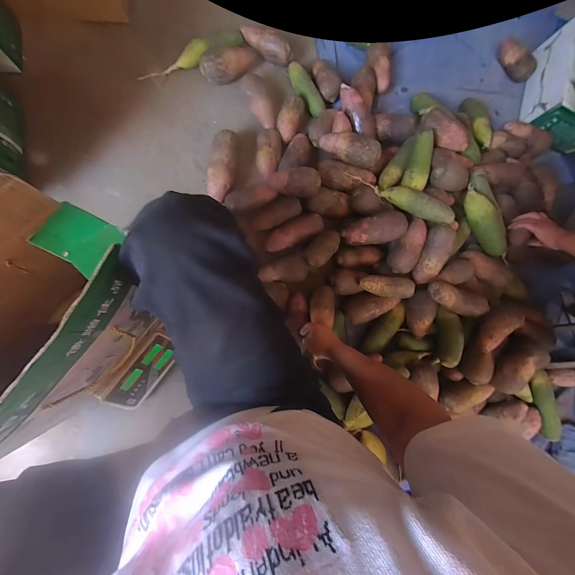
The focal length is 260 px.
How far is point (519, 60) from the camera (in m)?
0.841
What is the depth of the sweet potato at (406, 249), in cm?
69.8
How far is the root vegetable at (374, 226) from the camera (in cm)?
68.1
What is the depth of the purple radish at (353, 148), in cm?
69.3
